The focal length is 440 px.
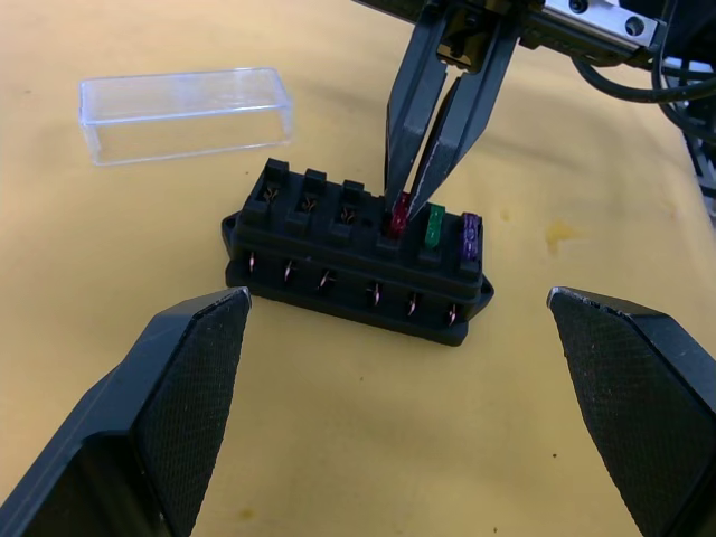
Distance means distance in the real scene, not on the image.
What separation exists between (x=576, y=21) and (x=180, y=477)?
0.169m

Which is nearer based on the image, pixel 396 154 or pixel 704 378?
pixel 704 378

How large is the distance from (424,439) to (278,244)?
8.9 centimetres

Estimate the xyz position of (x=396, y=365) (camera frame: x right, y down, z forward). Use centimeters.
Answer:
(1.5, 3.9, 17.2)

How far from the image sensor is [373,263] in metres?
0.166

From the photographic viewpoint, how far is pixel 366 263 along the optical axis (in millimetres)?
167

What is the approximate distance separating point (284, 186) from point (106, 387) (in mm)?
127

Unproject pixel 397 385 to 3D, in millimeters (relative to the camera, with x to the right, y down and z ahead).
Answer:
(15, 45, 167)

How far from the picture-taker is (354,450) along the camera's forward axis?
147 mm

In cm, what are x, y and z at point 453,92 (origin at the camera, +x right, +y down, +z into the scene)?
(3.4, -6.1, 15.4)

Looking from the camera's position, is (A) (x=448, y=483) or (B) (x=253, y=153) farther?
(B) (x=253, y=153)

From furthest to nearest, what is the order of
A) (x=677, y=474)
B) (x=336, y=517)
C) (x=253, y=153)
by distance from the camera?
(x=253, y=153) → (x=336, y=517) → (x=677, y=474)

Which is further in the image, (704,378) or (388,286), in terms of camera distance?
(388,286)

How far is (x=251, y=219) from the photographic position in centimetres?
16.6

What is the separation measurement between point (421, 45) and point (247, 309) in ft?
0.360

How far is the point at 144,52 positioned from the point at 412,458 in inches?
10.07

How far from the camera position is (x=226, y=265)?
0.615ft

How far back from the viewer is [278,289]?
6.89 inches

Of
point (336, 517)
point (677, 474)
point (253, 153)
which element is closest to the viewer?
point (677, 474)

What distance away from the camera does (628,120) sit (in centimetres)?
30.6

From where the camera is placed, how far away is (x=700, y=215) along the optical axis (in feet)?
0.868

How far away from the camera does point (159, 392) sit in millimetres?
61

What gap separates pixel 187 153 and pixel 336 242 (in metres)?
0.098
